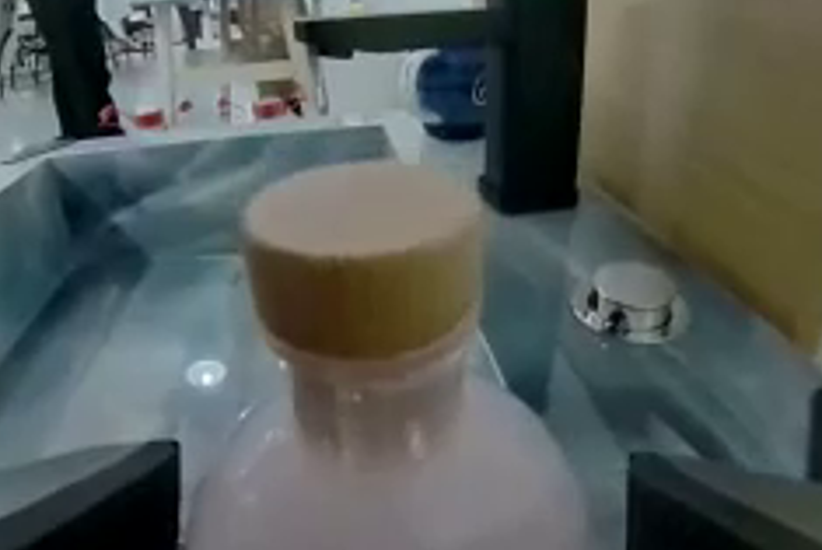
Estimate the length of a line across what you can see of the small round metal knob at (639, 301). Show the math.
Actual span ≈ 4.3 cm
Endpoints: (575, 301), (680, 301)
Span in pixels = 680 - 575 = 105 px
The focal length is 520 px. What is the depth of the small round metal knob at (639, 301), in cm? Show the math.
Distance from the camera = focal length · actual span / span in pixels = 520 · 4.3 / 105 = 21.3 cm
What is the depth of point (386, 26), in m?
0.249
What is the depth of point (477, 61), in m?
0.430
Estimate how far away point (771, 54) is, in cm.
20.3
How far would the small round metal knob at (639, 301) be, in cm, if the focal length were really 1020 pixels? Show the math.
Distance from the camera = focal length · actual span / span in pixels = 1020 · 4.3 / 105 = 41.8 cm
